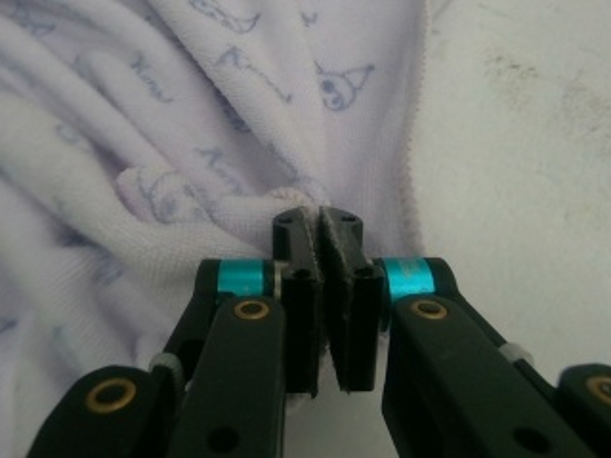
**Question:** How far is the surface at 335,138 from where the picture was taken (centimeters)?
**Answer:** 13.5 centimeters

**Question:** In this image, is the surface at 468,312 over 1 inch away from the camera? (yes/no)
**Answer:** Yes

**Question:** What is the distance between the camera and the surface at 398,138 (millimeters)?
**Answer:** 125 millimeters

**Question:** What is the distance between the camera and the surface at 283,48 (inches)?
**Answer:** 6.0 inches

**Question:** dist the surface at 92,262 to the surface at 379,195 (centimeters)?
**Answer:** 8.0 centimeters

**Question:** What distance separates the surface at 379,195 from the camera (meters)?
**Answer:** 0.116 meters

